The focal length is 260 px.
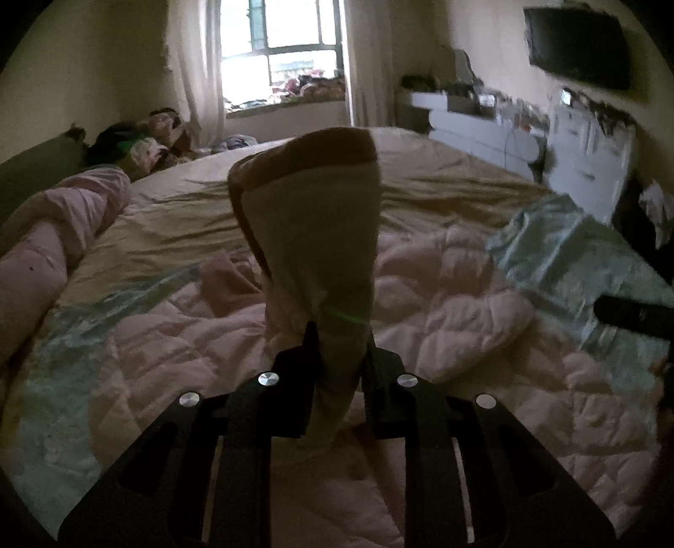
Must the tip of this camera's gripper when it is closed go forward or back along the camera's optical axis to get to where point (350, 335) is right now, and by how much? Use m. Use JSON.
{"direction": "back", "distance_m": 0.050}

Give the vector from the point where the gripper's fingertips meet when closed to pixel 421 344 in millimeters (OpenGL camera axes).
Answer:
(76, -34, -88)

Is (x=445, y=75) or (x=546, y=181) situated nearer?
(x=546, y=181)

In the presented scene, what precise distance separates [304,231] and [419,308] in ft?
0.716

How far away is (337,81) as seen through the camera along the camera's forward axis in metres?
2.091

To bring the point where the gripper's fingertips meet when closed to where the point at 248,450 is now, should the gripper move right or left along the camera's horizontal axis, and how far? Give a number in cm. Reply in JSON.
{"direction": "left", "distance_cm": 2.0}

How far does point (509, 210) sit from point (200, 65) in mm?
2532

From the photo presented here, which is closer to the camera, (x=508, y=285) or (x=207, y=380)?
(x=207, y=380)

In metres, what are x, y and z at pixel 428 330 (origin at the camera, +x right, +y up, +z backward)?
(0.088, -0.060, -0.235)

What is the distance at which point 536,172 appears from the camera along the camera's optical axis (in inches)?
42.41

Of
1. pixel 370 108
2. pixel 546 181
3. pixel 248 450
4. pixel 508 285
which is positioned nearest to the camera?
pixel 248 450

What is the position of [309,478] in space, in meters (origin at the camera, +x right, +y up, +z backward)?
(-0.021, -0.157, -0.146)

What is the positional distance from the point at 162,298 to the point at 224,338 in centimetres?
23.1

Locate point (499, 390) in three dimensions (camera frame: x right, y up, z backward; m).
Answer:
(0.147, -0.110, -0.182)

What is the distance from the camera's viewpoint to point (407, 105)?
214.0cm

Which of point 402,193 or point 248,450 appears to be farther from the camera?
point 402,193

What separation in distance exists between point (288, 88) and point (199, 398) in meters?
2.869

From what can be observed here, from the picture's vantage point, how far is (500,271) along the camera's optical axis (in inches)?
11.38

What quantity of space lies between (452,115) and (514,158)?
683 mm

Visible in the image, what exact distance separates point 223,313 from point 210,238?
0.266 m

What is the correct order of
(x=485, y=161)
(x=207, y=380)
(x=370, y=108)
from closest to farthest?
(x=207, y=380) → (x=485, y=161) → (x=370, y=108)

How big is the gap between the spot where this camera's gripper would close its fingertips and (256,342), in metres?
0.102

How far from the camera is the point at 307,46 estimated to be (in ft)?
7.351

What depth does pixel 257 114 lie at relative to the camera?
2.115m

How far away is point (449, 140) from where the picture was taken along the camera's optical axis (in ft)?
5.667

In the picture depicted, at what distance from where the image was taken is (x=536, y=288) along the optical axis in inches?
11.50

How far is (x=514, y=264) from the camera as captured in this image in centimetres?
33.3
